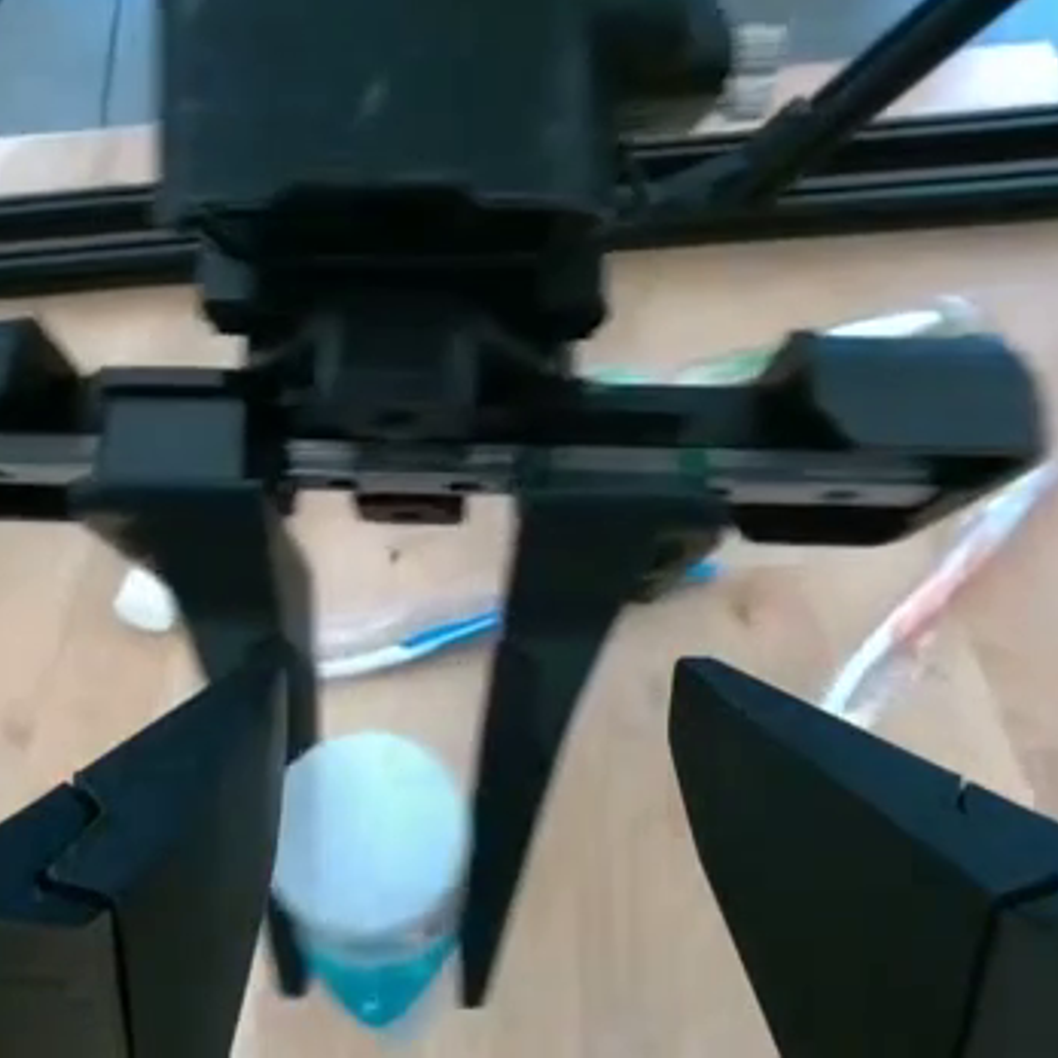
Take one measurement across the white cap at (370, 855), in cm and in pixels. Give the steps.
Actual size ≈ 2.1 cm
Opposite edges: (370, 733), (370, 937)
Size in the image = 937 - 733 = 204 px
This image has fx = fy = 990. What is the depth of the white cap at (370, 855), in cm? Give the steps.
Distance = focal length * actual size / size in the image = 990 * 2.1 / 204 = 10.2 cm
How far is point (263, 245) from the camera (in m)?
0.12
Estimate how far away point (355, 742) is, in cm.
11.1
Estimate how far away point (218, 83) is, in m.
0.10
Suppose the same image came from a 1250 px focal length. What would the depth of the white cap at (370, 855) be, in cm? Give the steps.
Distance = focal length * actual size / size in the image = 1250 * 2.1 / 204 = 12.9 cm
